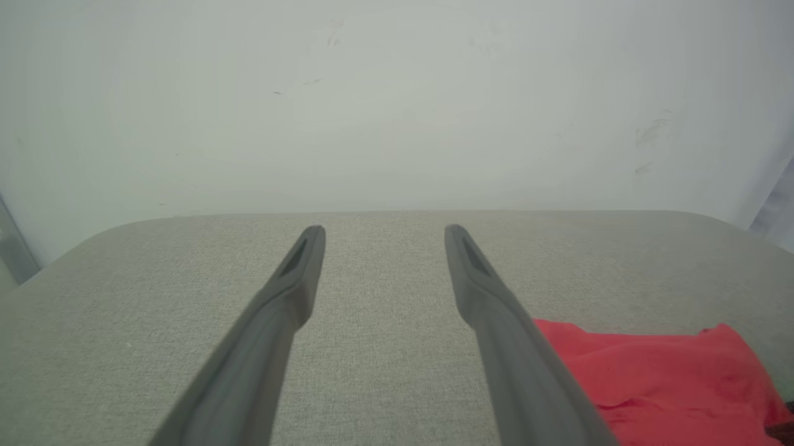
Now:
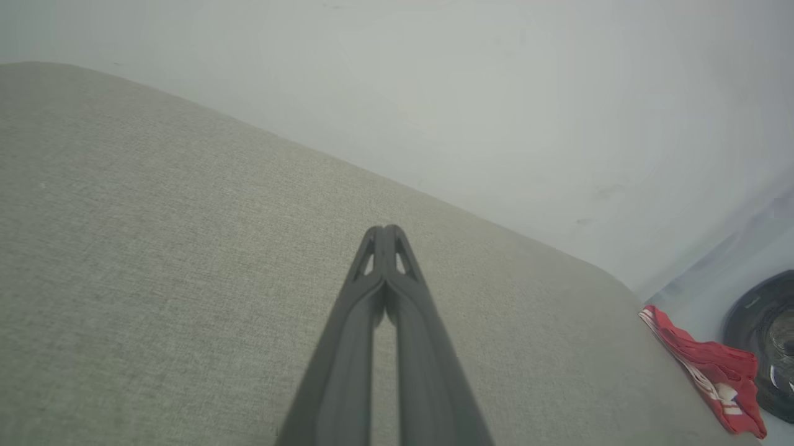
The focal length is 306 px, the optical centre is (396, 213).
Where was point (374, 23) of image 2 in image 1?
[353, 79]
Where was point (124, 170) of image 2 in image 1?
[188, 304]
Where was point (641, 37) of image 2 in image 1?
out of view
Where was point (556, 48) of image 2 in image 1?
[531, 18]
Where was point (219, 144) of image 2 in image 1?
[258, 246]
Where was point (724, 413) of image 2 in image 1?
out of view
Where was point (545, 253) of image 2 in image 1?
[608, 223]
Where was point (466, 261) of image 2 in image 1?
[522, 267]
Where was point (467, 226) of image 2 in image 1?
[512, 229]
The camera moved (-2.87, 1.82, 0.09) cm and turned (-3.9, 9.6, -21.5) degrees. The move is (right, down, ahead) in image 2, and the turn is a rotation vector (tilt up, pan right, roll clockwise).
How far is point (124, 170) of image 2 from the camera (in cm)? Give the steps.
Match in image 1: (188, 304)
Lens distortion: too large to triangulate
Depth by eye ~ 24.6 cm
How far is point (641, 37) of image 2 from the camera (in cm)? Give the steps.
Match in image 1: out of view, so can't triangulate
Depth by eye ~ 56.7 cm
